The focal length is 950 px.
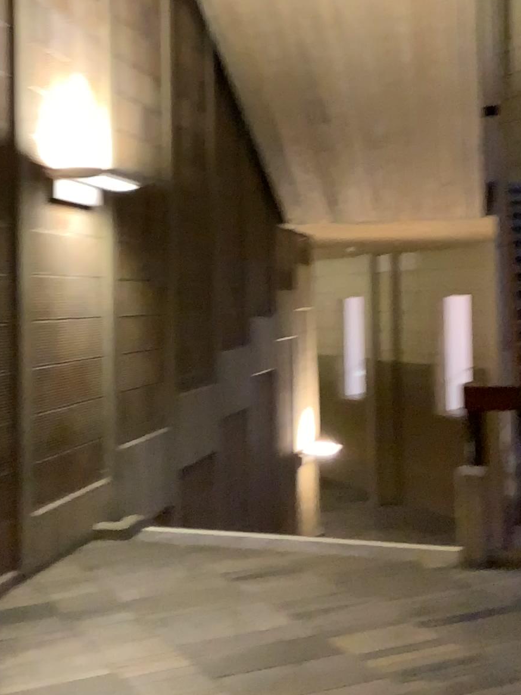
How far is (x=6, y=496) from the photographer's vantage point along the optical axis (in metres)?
4.97

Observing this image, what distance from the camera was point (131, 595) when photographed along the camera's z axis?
4.72 m

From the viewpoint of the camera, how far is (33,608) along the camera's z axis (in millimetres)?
4522

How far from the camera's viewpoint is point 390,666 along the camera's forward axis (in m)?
3.81

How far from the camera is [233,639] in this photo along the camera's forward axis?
4095 mm
